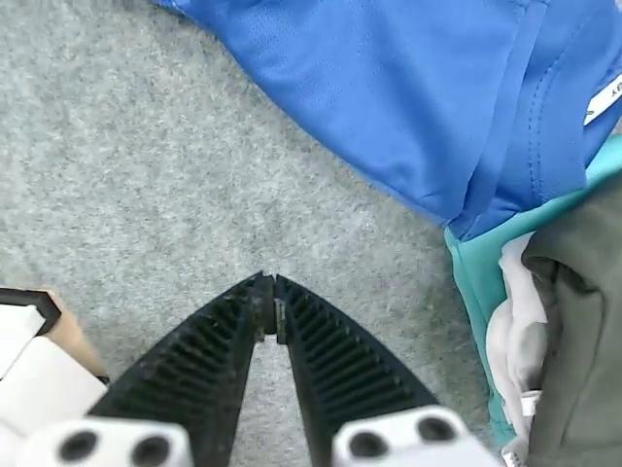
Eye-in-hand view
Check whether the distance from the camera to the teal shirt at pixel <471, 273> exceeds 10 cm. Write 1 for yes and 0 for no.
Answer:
1
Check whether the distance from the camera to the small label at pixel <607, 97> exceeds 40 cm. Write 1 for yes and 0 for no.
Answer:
0
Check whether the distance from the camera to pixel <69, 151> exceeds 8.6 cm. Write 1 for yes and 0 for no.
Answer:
1
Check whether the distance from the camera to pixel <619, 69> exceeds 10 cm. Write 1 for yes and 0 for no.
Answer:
1
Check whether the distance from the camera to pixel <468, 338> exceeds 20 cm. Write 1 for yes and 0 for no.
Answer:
1
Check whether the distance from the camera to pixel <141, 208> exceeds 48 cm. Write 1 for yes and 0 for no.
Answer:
0
